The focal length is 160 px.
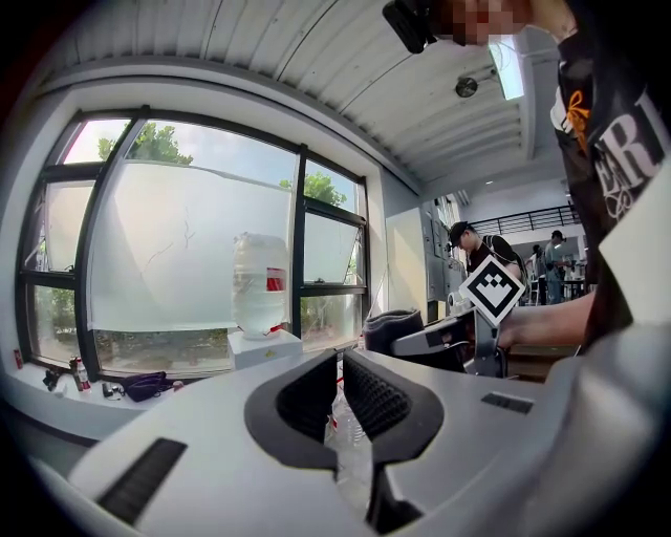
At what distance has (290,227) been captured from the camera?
137.2 centimetres

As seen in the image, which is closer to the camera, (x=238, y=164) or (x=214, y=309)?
(x=214, y=309)

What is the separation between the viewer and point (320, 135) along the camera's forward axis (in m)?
1.356

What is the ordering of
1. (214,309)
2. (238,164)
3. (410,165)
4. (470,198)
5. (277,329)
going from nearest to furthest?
(277,329)
(214,309)
(238,164)
(410,165)
(470,198)

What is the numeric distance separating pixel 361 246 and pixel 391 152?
4.960ft

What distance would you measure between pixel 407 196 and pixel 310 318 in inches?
91.28

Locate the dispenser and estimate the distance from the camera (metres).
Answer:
(265, 346), 0.579 metres

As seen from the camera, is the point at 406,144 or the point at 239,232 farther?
the point at 406,144

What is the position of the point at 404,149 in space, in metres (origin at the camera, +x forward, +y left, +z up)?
(1.839, -0.947, 1.750)

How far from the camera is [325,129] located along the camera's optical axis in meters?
1.328

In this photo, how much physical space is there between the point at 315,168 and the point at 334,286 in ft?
4.526

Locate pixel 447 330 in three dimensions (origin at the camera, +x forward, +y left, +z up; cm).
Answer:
(17.4, -14.1, -7.7)

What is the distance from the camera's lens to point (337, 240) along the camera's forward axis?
5.669 feet

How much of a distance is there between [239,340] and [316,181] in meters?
1.681

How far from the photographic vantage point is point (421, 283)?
1407 millimetres

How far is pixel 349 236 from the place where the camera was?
1.857 meters

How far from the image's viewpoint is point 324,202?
158.0 cm

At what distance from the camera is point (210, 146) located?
3.089 feet
